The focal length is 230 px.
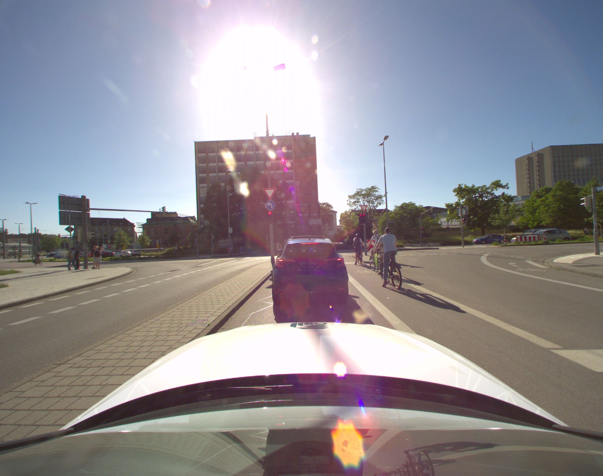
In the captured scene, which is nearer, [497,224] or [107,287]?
[107,287]

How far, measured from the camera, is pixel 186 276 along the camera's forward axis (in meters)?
10.4

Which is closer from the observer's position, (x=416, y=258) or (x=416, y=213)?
(x=416, y=258)

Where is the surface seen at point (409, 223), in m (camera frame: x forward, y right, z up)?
(41.12, 18.93, 2.30)

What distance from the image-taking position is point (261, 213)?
56.0m

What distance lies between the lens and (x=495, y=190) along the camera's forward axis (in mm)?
44549

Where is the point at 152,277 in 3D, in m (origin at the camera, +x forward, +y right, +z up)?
(10.80, -7.33, -1.94)

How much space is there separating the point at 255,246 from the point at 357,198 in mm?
34356

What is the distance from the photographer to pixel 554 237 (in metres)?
25.3

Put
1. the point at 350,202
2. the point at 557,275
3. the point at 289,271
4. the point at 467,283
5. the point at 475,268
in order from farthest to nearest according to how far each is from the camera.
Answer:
1. the point at 350,202
2. the point at 475,268
3. the point at 557,275
4. the point at 467,283
5. the point at 289,271

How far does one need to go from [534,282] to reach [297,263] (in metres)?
7.69

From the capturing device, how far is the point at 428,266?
11.1 m

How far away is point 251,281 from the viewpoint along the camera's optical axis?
750cm

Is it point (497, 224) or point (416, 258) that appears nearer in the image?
point (416, 258)

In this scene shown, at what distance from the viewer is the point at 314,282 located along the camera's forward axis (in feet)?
16.2

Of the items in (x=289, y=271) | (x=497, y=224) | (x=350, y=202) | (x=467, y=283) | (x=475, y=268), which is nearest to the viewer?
(x=289, y=271)

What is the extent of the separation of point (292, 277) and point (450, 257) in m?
13.3

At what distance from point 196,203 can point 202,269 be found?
244 ft

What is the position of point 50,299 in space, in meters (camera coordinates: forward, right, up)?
(7.26, -8.21, -1.99)

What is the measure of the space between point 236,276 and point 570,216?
6983cm

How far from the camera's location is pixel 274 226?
52.9m

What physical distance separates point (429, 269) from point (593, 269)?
539 centimetres

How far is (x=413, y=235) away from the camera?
5447 cm
